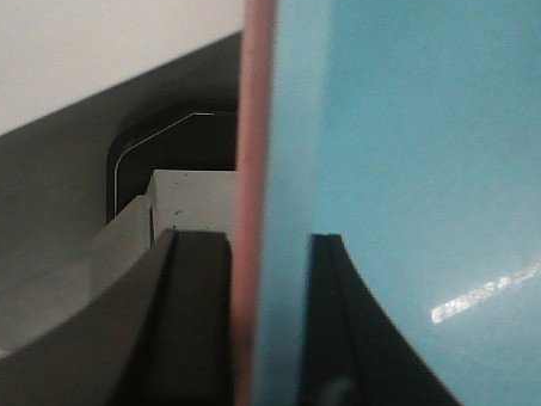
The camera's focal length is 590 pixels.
Looking at this photo, what's the depth of the point at (x=397, y=214)?
19.3 centimeters

Of the point at (x=290, y=213) and the point at (x=418, y=348), which is a longer way from the camera?
the point at (x=418, y=348)

In this picture, how far from the camera is the pink tub at (x=252, y=66)?
8.8 centimeters

How far off is the point at (x=177, y=380) from whoever took this picture?
7.8 centimeters

What's the 3D distance the pink tub at (x=252, y=66) to the point at (x=418, y=370)?
4.8 centimeters

